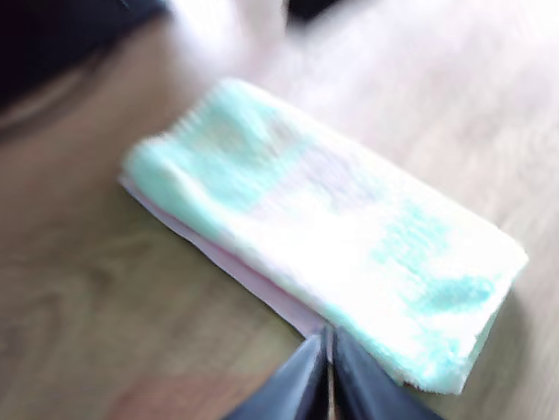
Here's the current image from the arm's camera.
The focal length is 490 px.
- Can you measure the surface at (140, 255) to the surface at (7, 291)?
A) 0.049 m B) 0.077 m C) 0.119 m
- B
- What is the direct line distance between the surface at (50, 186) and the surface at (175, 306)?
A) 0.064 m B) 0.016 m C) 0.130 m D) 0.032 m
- C
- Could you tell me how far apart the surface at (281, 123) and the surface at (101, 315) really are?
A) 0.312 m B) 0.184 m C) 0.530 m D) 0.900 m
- B
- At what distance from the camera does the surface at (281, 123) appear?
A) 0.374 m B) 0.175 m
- A
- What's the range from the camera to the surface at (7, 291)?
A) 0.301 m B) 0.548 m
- A
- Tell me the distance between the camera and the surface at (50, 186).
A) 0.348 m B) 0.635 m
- A
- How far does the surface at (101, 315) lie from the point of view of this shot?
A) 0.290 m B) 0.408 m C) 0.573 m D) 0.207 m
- A
